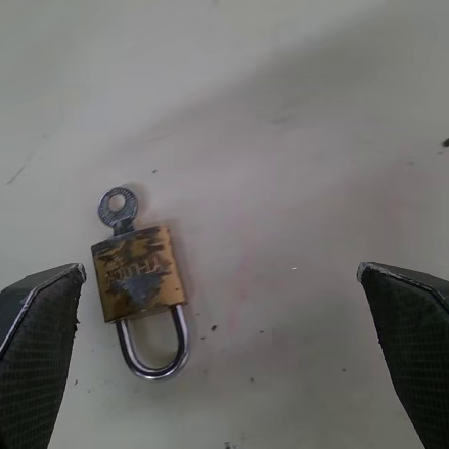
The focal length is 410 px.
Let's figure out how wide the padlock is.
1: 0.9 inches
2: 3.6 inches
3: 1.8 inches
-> 1
